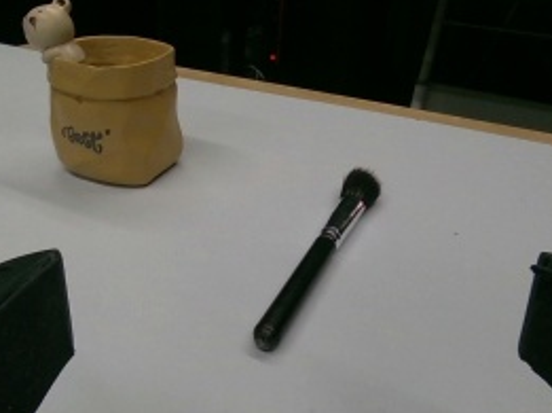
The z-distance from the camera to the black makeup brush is 21.7 cm.
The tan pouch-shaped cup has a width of 7.7 cm.
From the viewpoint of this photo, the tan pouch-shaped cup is 26.5 cm away.
